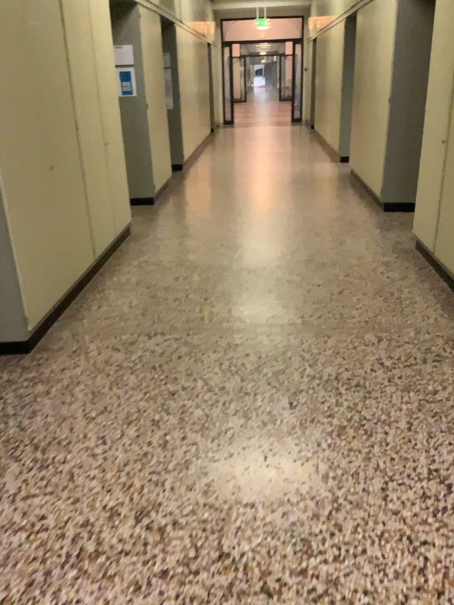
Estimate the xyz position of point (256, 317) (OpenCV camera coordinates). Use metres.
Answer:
(0.19, 0.10, 3.50)

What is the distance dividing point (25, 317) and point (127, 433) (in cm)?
107

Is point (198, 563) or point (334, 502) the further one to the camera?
point (334, 502)

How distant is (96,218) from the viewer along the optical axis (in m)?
4.40

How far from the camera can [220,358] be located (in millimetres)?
3013

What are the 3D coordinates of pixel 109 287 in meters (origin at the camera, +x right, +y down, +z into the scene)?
(-0.89, -0.12, 4.09)

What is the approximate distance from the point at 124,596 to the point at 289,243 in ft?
12.0

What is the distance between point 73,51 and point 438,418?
11.1ft

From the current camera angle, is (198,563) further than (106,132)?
No

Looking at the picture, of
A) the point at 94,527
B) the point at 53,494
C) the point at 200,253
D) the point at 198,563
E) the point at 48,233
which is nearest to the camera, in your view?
the point at 198,563

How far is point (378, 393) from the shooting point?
2.64 metres

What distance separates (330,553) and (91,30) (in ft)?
13.5

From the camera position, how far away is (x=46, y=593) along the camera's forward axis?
1.67 meters

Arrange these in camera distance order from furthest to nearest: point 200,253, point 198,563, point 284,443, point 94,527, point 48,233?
point 200,253 > point 48,233 > point 284,443 > point 94,527 > point 198,563

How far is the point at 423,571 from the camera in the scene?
1709 millimetres

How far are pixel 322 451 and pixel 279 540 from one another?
50cm

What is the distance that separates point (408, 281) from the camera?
3.96 metres

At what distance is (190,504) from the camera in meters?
2.00

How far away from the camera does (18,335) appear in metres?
3.02

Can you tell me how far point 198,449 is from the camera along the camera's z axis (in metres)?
2.29

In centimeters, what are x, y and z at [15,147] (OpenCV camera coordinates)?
(-113, -83, 288)

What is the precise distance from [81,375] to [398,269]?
2.58m

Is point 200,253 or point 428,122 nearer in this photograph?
point 428,122
